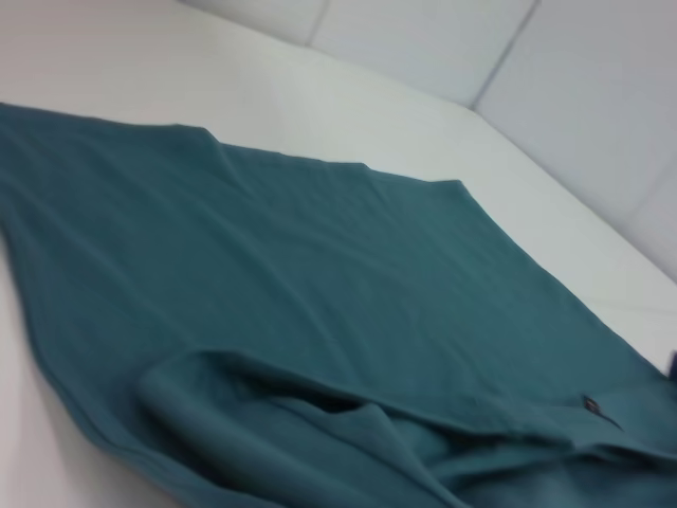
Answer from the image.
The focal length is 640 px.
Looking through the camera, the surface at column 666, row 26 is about 959 millimeters away.
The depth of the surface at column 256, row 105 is 678 millimeters.
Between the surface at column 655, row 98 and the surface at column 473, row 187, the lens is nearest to the surface at column 473, row 187.
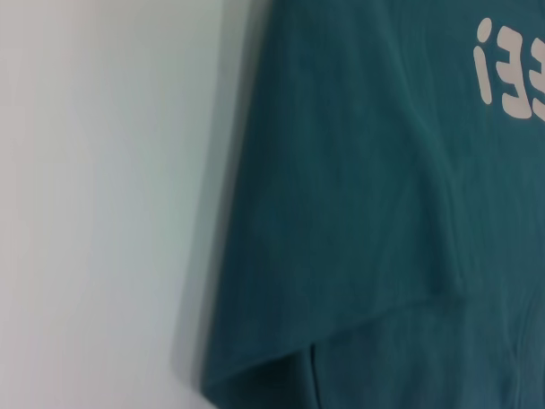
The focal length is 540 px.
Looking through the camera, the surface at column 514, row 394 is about 275 millimeters away.
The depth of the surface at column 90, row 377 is 154 millimeters.
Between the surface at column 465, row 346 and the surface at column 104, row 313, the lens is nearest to the surface at column 104, row 313.
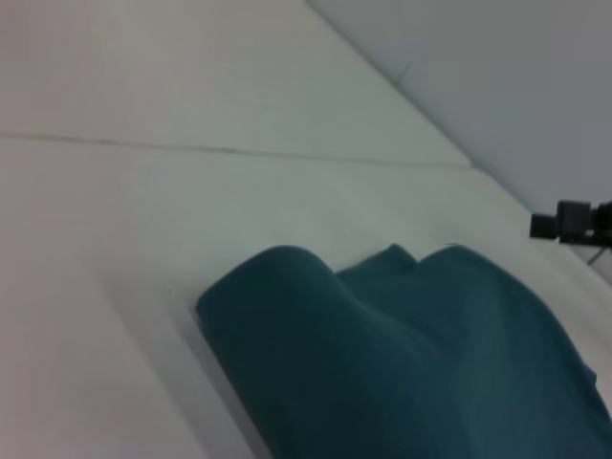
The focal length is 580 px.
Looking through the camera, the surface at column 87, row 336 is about 252 millimeters away.
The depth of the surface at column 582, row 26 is 727 millimeters.
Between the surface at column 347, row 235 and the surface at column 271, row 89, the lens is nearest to the surface at column 347, row 235.
